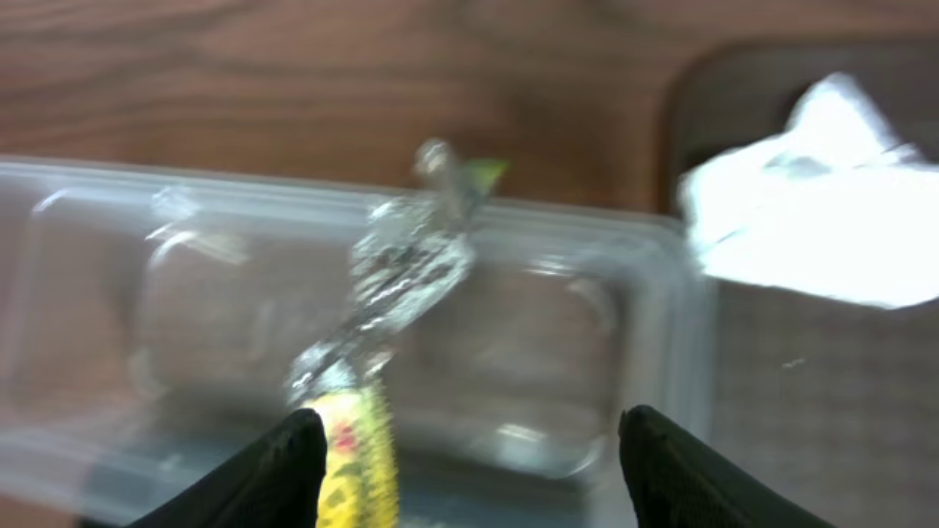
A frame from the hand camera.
How far is the brown tray @ (826, 423) from my fingertips? Reply in plain English.
Approximately 214 millimetres.
